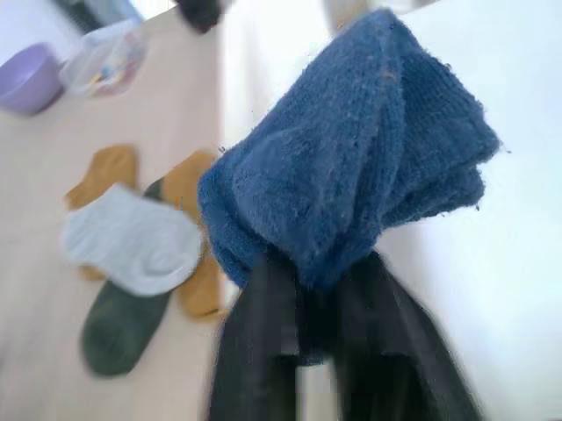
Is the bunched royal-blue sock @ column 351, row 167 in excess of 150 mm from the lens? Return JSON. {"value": false}
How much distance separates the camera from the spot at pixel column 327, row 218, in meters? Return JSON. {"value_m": 0.065}
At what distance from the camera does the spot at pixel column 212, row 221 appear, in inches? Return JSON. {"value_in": 4.1}
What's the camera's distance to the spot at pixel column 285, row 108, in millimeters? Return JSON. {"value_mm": 87}
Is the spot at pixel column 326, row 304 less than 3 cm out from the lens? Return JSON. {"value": false}
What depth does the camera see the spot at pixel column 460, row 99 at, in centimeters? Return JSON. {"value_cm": 7.3}
